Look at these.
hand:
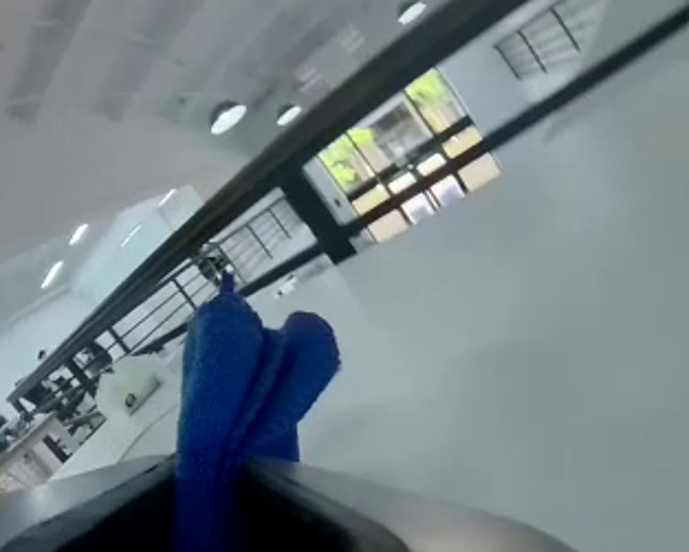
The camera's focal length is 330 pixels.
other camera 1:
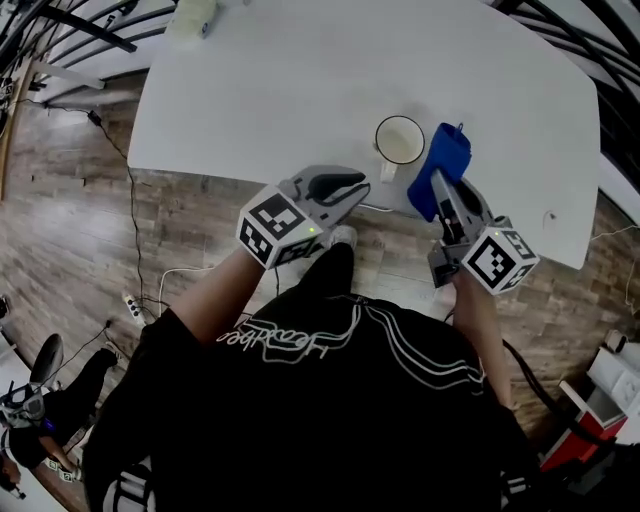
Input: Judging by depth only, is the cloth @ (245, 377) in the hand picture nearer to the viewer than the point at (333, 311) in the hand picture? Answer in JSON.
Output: {"answer": true}
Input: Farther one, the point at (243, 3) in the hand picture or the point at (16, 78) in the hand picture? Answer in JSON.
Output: {"answer": "point at (243, 3) in the hand picture"}
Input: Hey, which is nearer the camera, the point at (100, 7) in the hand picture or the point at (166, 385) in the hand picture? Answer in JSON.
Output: {"answer": "point at (166, 385) in the hand picture"}
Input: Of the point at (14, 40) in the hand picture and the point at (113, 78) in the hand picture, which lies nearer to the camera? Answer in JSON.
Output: {"answer": "point at (14, 40) in the hand picture"}
